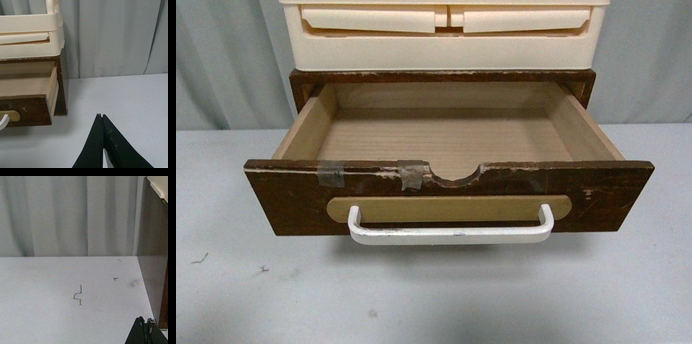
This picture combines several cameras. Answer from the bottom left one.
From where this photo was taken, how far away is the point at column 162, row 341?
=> 0.080 meters
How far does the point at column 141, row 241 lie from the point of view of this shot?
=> 0.608 meters
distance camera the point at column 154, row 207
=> 0.475 meters
